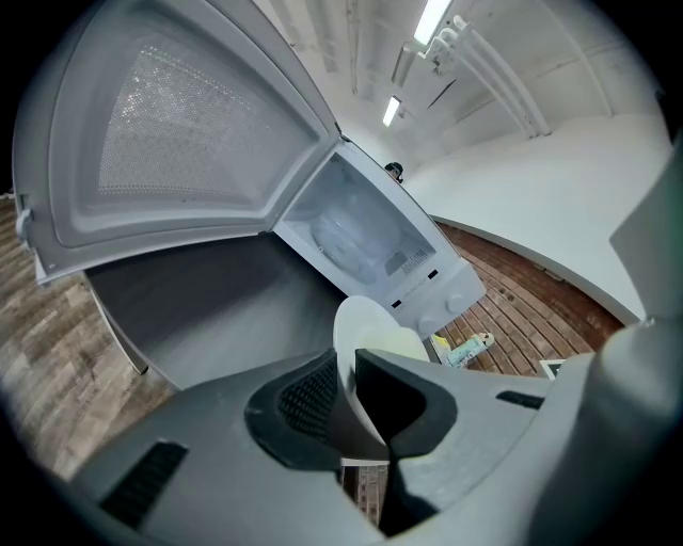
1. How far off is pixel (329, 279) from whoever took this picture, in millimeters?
Approx. 355mm
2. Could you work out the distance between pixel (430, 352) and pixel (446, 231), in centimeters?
Approx. 129.6cm
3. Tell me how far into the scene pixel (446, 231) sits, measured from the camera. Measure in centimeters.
Approx. 140.4cm
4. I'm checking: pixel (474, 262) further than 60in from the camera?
Nope
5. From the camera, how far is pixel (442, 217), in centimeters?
Approx. 140.6cm
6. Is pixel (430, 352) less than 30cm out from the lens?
Nope
